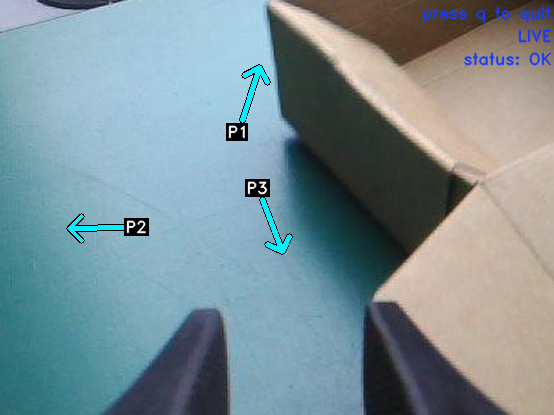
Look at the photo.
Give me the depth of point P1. 0.558m
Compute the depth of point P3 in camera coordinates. 0.410m
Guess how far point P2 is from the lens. 0.437m
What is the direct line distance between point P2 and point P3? 0.144m
